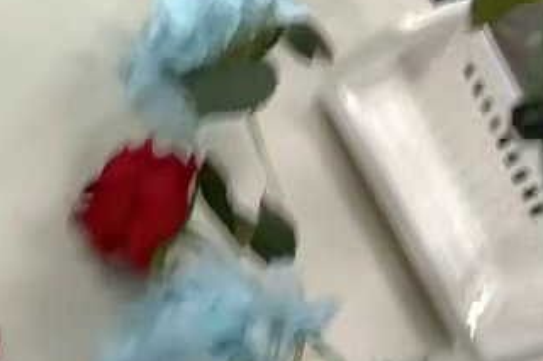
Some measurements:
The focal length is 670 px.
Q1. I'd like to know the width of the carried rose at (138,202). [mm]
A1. Somewhere near 76 millimeters.

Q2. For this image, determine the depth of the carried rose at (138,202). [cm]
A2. About 39.7 centimeters from the camera.

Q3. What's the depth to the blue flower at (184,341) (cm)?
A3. 38.0 centimeters.

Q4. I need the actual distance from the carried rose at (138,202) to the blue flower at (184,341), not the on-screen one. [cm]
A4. Around 8.6 centimeters.

